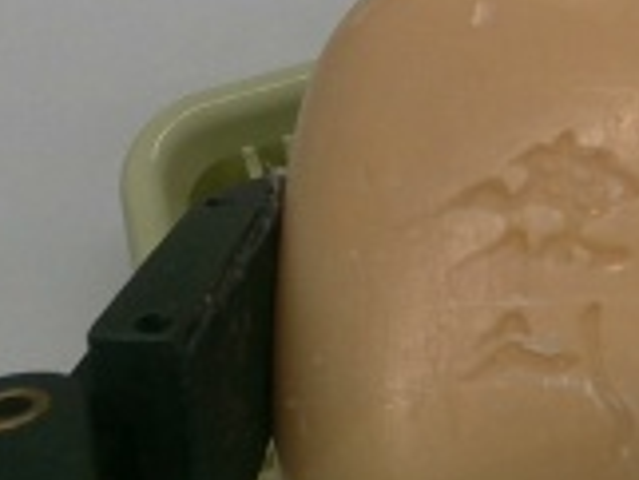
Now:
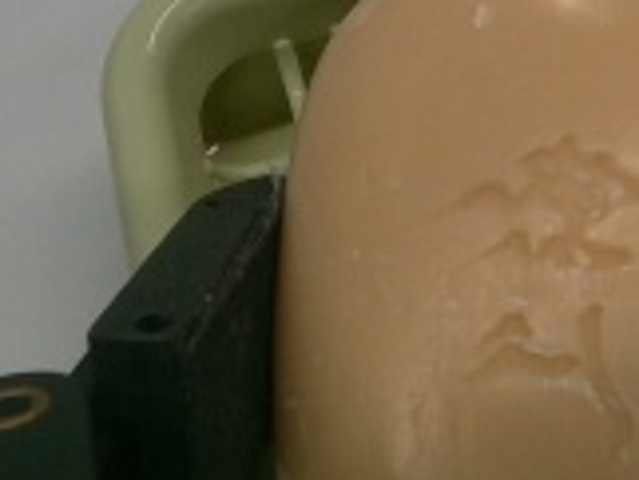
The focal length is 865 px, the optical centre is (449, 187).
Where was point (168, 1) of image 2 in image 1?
[167, 124]
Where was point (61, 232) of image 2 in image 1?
[86, 293]
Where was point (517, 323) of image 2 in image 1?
moved
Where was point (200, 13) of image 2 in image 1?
[190, 132]
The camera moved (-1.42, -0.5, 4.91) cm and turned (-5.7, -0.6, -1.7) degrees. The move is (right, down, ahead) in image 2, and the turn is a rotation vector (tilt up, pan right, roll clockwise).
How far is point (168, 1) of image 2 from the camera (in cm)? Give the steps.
Match in image 1: (167, 124)
Lens distortion: small
Corrected for the turn = (167, 124) rotated by (5.7, 0.6, 1.7) degrees = (177, 29)
Parallax in y = 29 - 1 = 28 px
Pixels from centre = 29 - 187 = -158 px
Depth = (focal length * move down - pixels from centre * move ahead) / parallax = (865 * (-0.5) - (-158) * 4.91) / 28 = (-432.5 - (-775.78)) / 28 = 343.28 / 28 = 12.3 cm
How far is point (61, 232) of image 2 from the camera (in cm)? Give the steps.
Match in image 1: (86, 293)
Lens distortion: small
Corrected for the turn = (86, 293) rotated by (5.7, 0.6, 1.7) degrees = (97, 196)
Parallax in x = 97 - 61 = 36 px
Pixels from centre = 97 - 449 = -352 px
Depth = (focal length * move right - pixels from centre * move ahead) / parallax = (865 * (-1.42) - (-352) * 4.91) / 36 = (-1228.3 - (-1728.32)) / 36 = 500.02 / 36 = 13.9 cm
